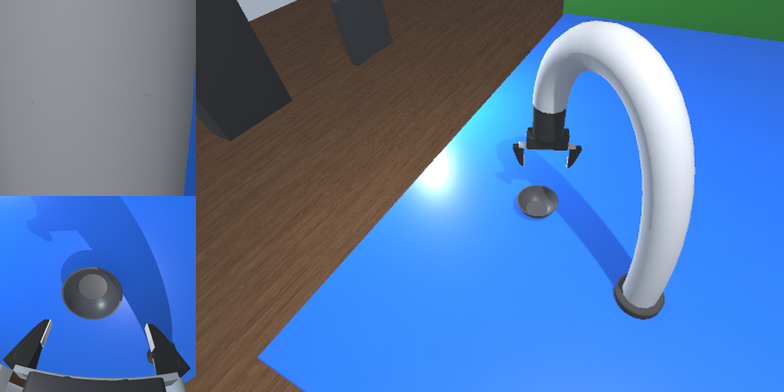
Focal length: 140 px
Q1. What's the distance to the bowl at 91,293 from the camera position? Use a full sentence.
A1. The bowl at 91,293 lies at roughly 24.9 cm from the camera.

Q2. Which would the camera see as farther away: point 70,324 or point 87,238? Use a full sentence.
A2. Between point 70,324 and point 87,238, the greater distance from the camera belongs to point 70,324.

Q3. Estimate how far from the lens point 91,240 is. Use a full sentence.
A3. In camera coordinates, point 91,240 has a depth of 20.4 cm.

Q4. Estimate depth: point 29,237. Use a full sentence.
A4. The depth of point 29,237 is 20.0 cm.

